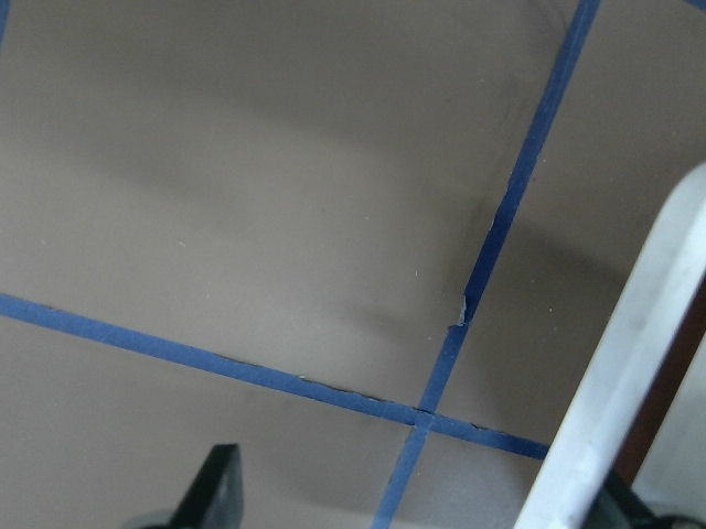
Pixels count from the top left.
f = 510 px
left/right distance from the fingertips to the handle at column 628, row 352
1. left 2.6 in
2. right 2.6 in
2
